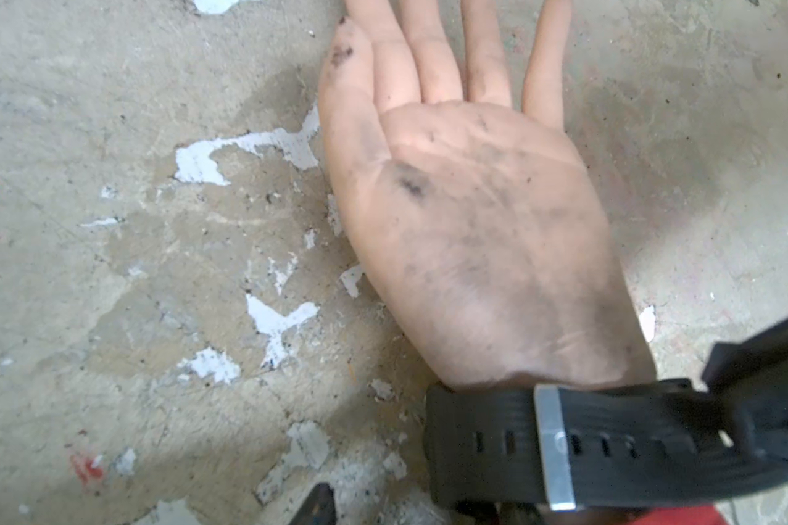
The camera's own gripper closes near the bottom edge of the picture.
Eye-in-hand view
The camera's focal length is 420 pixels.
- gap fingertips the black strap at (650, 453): 0.051 m.
